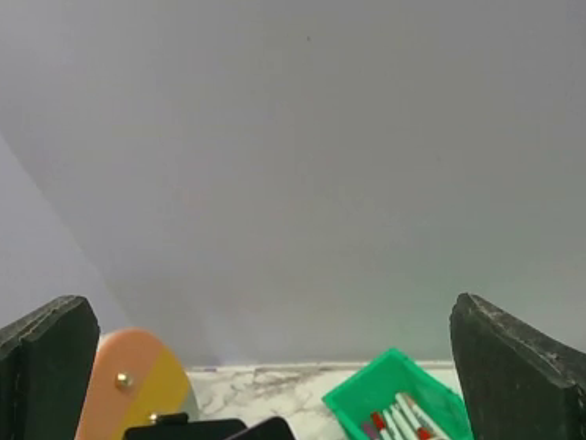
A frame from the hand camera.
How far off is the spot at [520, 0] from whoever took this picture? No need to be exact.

58cm.

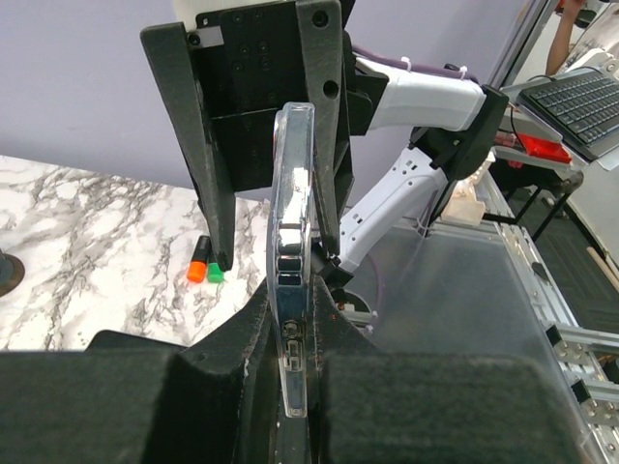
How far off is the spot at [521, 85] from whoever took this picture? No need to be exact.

59cm.

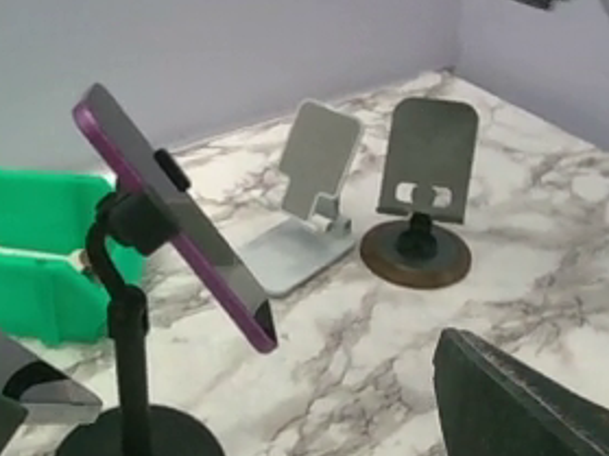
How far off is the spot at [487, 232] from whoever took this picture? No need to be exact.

79cm.

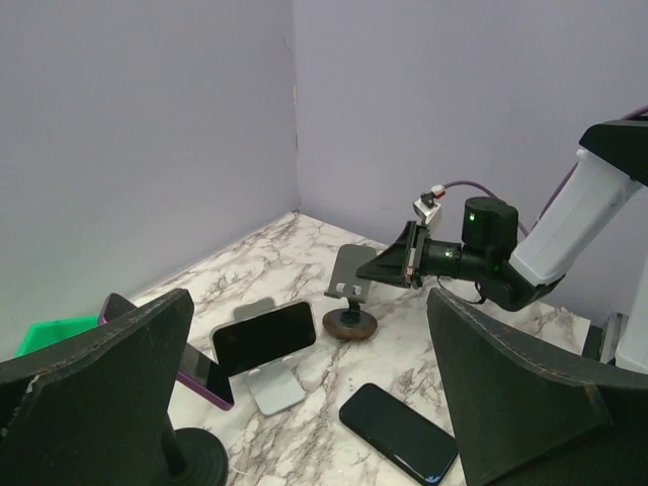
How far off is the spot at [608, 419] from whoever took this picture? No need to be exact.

5cm.

